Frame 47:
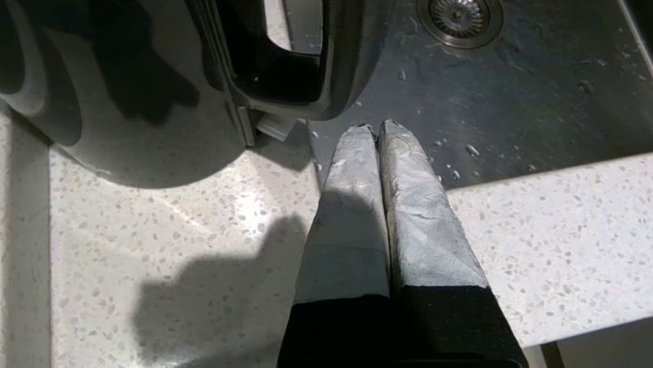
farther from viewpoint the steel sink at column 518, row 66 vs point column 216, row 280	the steel sink at column 518, row 66
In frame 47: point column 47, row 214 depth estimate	10 in
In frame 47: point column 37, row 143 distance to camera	10 in
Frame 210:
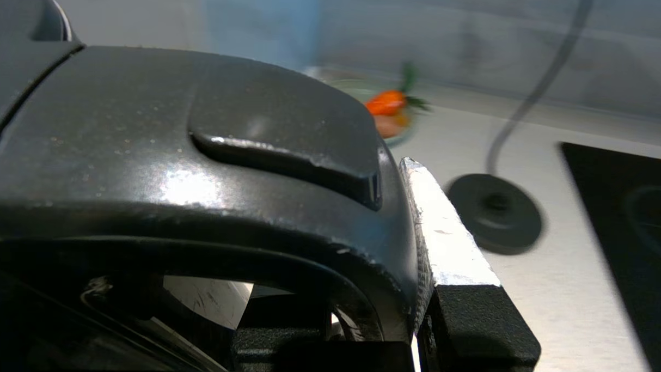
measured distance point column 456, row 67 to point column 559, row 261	14 in
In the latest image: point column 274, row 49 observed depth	21 in
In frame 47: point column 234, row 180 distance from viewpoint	11 in
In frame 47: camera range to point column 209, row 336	10 in
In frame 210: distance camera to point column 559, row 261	19 in
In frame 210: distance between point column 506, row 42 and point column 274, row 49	16 in
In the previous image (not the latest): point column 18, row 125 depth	10 in
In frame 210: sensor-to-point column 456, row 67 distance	25 in
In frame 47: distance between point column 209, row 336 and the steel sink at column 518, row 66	20 in
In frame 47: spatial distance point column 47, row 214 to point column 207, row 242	4 in
